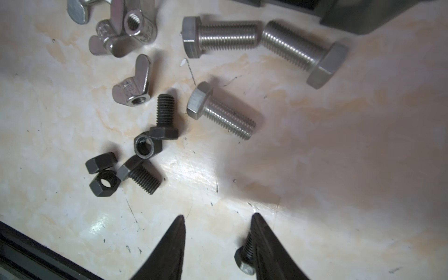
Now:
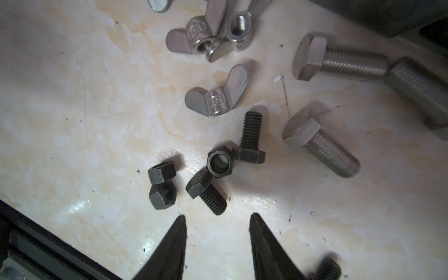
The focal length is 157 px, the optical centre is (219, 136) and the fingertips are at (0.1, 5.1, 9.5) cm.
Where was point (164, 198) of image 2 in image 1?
[103, 185]
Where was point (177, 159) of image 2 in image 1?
[117, 150]
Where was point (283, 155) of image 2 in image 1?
[200, 130]
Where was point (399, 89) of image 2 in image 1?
[274, 50]
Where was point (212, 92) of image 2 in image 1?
[125, 82]
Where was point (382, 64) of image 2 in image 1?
[251, 30]
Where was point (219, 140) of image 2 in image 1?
[147, 126]
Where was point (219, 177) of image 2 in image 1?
[147, 159]
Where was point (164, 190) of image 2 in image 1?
[107, 179]
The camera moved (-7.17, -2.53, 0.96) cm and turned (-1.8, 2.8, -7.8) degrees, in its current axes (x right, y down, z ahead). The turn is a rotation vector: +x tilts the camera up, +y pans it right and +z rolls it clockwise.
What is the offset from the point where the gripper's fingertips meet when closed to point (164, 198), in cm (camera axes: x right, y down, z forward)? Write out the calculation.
Same point in image 1: (103, 185)
Lens distortion: small
Without the rotation = (103, 185) rotated by (1.8, -2.8, 7.8) degrees = (86, 164)
Shift in x = 86 - 164 = -78 px
Pixels from centre = 86 - 219 = -133 px
Depth = (focal length * move right - pixels from centre * move ahead) / shift = (157 * (-7.17) - (-133) * 0.96) / (-78) = (-1125.69 - (-127.68)) / (-78) = -998.01 / (-78) = 12.8 cm
Right of the camera: about -4.4 cm
Down from the camera: about 4.7 cm
Offset = (right, down, depth) - fingertips = (-4.4, 4.7, 12.8) - (0.1, 5.1, 9.5) = (-4.5, -0.4, 3.3) cm
Between the fingers? no
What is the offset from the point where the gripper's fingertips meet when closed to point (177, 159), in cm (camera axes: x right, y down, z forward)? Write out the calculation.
Same point in image 1: (117, 150)
Lens distortion: small
Without the rotation = (117, 150) rotated by (1.8, -2.8, 7.8) degrees = (105, 130)
Shift in x = 105 - 177 = -72 px
Pixels from centre = 105 - 219 = -114 px
Depth = (focal length * move right - pixels from centre * move ahead) / shift = (157 * (-7.17) - (-114) * 0.96) / (-72) = (-1125.69 - (-109.44)) / (-72) = -1016.25 / (-72) = 14.1 cm
Right of the camera = (x - centre x) * depth / focal length = (177 - 219) * 14.1 / 157 = -3.8 cm
Down from the camera = (y - centre y) * depth / focal length = (159 - 136) * 14.1 / 157 = 2.1 cm
Offset = (right, down, depth) - fingertips = (-3.8, 2.1, 14.1) - (0.1, 5.1, 9.5) = (-3.9, -3.0, 4.6) cm
Between the fingers? no
